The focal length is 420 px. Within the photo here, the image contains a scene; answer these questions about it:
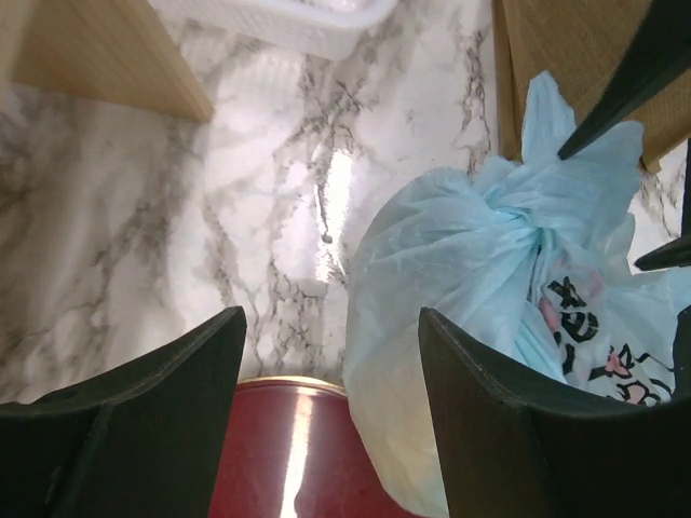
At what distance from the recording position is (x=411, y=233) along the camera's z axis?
0.764 feet

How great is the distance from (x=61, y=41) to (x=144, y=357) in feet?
1.007

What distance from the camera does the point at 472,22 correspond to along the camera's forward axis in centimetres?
40.1

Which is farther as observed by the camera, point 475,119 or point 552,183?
point 475,119

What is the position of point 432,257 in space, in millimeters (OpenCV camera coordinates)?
(44, -4, 221)

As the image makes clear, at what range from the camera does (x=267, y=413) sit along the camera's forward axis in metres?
0.346

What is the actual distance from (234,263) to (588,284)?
270 mm

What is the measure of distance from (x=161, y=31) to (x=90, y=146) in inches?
6.31

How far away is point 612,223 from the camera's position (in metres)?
0.222

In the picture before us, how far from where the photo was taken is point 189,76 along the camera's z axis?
327mm

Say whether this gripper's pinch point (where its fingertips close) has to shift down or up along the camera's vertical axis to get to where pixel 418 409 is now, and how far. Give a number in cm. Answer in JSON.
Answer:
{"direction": "down", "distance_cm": 5.6}

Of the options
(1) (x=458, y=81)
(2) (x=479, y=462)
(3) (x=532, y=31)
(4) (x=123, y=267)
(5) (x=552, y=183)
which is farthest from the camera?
(1) (x=458, y=81)

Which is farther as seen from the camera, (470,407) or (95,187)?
(95,187)

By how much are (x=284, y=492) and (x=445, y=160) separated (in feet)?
1.032

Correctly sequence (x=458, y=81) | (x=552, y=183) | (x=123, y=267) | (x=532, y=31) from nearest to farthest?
(x=552, y=183), (x=532, y=31), (x=123, y=267), (x=458, y=81)

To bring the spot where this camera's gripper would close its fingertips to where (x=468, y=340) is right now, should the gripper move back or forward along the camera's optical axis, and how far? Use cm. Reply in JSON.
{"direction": "back", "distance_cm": 3.9}

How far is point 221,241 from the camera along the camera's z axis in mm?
370

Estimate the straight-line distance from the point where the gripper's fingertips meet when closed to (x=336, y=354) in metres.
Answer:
0.217

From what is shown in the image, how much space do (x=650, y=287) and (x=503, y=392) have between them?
235 mm

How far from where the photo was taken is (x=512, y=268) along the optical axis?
0.694ft

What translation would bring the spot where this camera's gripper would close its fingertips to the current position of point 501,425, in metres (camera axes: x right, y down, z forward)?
(0.033, 0.009, -0.077)

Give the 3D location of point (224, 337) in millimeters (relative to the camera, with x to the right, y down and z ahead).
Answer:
(-37, 22, 125)

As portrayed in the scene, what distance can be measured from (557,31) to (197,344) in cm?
32.2

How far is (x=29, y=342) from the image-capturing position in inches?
14.04

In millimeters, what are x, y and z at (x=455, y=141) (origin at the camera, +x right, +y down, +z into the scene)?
(97, -112, 385)

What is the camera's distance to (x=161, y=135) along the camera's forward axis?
383 mm

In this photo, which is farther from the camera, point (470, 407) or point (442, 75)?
point (442, 75)
